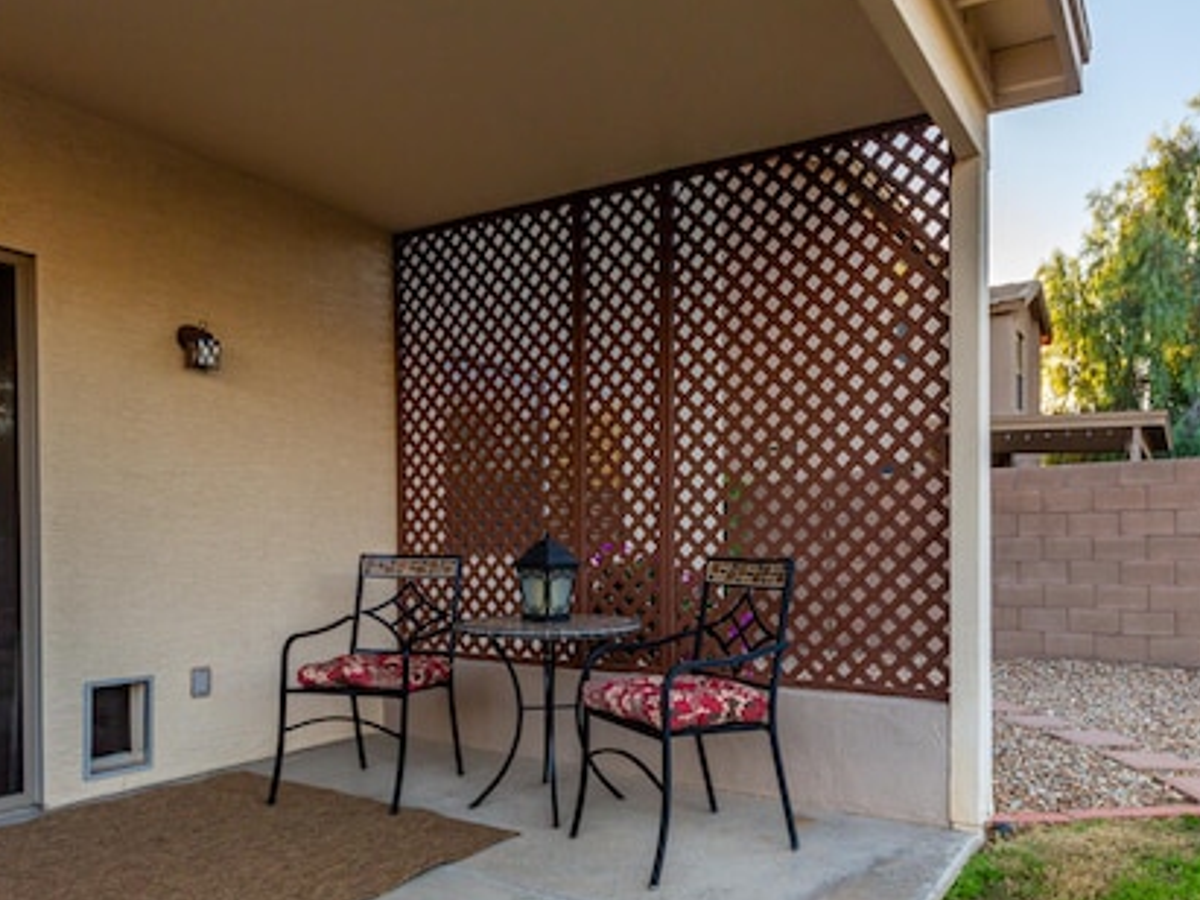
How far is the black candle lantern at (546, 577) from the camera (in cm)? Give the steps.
Edge pixels: (546, 532), (546, 621)
Actual size ≈ 33.3 cm
Size in pixels = 621 - 532 = 89 px
Focal length ≈ 890 px
Distance from the camera = focal length × actual size / size in pixels = 890 × 33.3 / 89 = 333.0 cm
